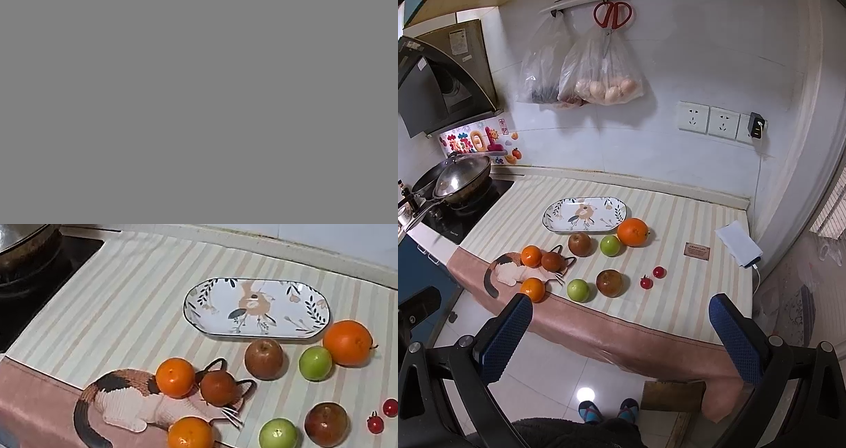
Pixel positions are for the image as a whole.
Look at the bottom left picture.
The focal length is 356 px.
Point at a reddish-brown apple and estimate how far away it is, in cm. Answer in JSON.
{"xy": [263, 359], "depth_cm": 56.0}
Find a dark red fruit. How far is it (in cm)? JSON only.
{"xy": [218, 388], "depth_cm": 53.2}
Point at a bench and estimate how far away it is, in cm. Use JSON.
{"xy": [138, 294], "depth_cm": 72.5}
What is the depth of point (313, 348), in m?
0.578
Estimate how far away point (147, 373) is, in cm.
59.9
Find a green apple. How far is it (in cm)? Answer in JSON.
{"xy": [315, 363], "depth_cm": 56.4}
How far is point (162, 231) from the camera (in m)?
0.851
